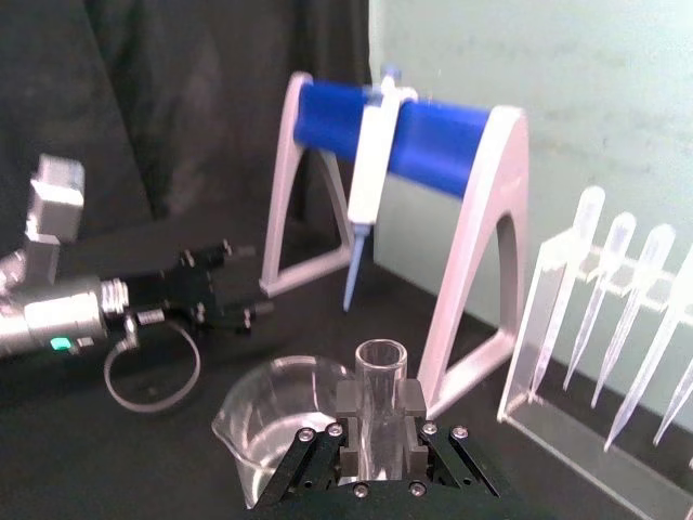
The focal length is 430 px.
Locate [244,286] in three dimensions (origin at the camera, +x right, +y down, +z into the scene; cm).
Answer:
(-14.4, 3.6, 60.4)

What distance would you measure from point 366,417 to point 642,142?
0.631 m

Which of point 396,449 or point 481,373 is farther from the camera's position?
point 481,373

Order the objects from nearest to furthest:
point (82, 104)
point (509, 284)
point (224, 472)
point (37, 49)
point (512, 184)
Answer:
point (512, 184)
point (224, 472)
point (509, 284)
point (37, 49)
point (82, 104)

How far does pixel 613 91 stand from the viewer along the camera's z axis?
0.585m

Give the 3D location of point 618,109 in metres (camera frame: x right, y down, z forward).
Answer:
(0.380, -0.210, 0.588)

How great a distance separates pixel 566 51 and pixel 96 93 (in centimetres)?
70.3

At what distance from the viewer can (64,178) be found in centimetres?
28.0

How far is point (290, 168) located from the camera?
20.79 inches

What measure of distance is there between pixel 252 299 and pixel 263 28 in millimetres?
500

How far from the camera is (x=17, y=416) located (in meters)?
0.417

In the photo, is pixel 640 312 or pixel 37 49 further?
pixel 640 312

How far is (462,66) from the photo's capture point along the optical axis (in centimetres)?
73.8

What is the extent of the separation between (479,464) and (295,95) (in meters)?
0.457

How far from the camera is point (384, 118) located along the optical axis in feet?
1.208

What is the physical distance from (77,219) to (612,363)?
0.399m

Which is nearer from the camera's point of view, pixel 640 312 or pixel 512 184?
pixel 512 184

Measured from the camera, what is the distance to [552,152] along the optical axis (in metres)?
0.677

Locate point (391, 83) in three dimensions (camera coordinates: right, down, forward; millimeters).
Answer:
(39, -151, 364)

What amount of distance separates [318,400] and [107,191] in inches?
23.35

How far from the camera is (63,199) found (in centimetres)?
27.4

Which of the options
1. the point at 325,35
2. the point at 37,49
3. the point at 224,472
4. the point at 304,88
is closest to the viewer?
the point at 224,472

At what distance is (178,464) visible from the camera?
14.64 inches
